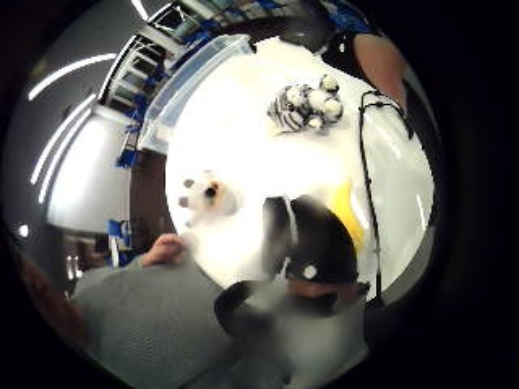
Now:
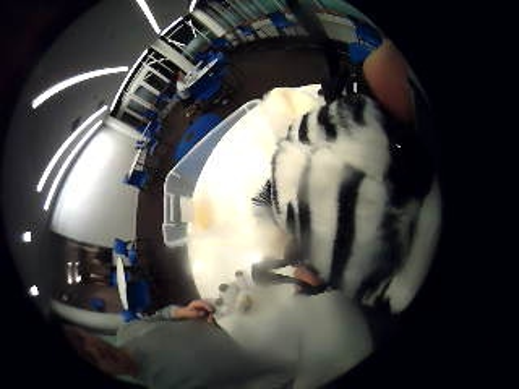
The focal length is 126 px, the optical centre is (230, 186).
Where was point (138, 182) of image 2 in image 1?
[129, 162]
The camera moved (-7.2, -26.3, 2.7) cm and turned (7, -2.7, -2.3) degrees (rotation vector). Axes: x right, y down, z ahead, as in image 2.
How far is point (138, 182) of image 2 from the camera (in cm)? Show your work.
Match in image 1: (129, 162)
Lens distortion: too large to triangulate
Estimated depth ≈ 257.1 cm
